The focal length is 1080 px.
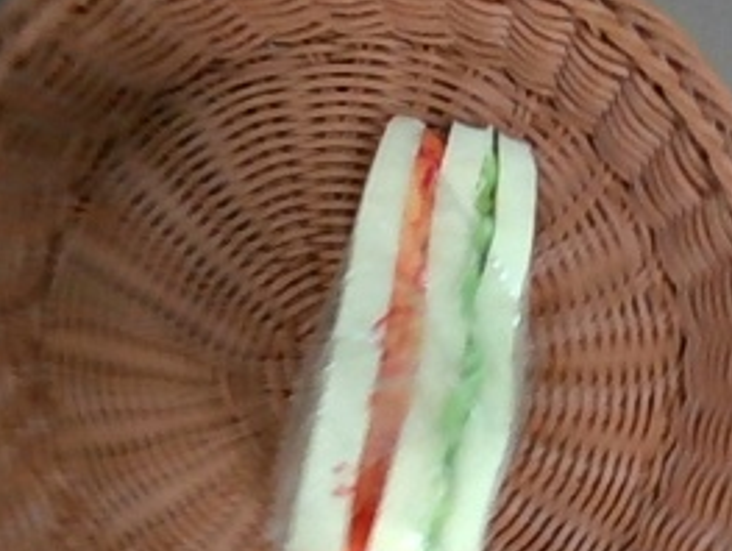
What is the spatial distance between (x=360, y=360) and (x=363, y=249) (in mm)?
37

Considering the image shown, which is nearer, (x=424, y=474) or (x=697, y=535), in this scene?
(x=424, y=474)

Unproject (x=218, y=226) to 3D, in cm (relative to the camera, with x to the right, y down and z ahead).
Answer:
(-4.8, -1.6, 36.8)

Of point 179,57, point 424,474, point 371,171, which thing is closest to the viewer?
point 424,474

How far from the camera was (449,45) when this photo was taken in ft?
1.123

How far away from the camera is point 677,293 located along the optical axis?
0.342 meters

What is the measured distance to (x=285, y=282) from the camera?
0.366m

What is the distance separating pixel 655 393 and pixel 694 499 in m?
0.037

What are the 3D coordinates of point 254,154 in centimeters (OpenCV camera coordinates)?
(-3.5, -3.9, 36.1)

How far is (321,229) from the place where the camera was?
36.2 centimetres

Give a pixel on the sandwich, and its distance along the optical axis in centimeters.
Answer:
(416, 365), 28.4 centimeters

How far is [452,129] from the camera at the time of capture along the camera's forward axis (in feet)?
1.100

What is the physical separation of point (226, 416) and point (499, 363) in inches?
4.84

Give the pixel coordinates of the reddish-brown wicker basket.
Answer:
(59,346)

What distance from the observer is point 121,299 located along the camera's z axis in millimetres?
376

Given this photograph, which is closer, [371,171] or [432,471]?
[432,471]

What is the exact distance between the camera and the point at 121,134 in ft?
1.185

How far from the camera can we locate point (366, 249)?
0.307 meters

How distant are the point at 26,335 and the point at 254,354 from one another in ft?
0.250
